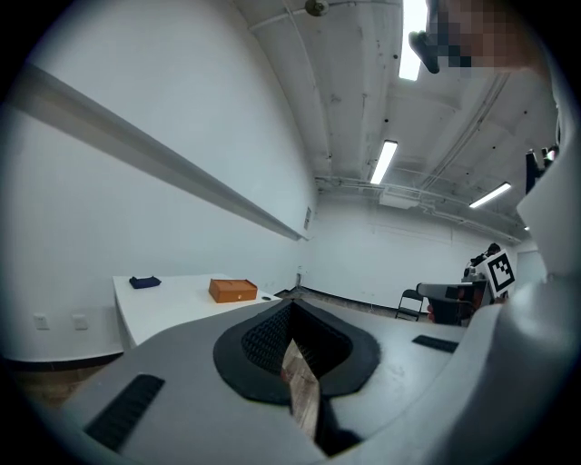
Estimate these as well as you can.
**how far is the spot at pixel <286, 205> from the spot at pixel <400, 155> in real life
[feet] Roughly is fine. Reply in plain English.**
The real-world distance between the spot at pixel <400, 155> and the spot at pixel <286, 205> is approximately 9 ft.

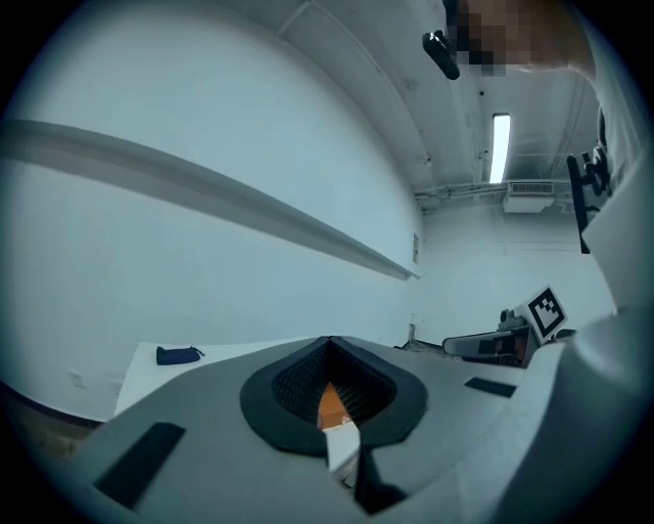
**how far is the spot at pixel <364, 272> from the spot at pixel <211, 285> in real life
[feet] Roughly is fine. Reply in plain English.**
The real-world distance between the spot at pixel <211, 285> and the spot at pixel <364, 272> is approximately 5 ft.

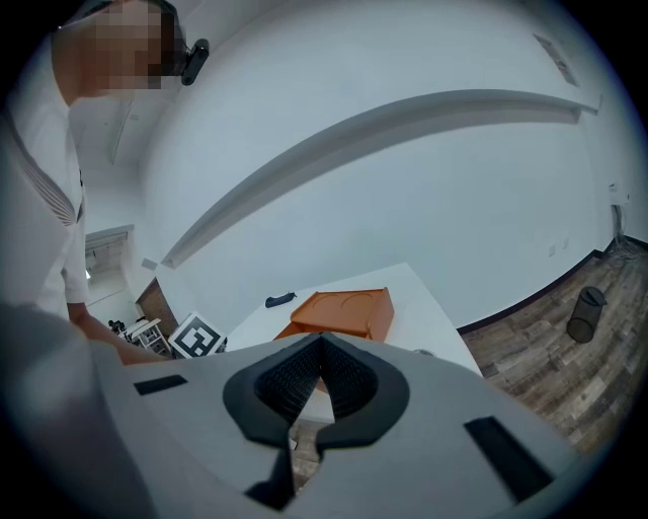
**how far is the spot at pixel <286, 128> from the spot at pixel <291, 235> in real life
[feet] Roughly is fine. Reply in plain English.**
The real-world distance between the spot at pixel <291, 235> and the spot at pixel <286, 128> is approximately 2 ft.

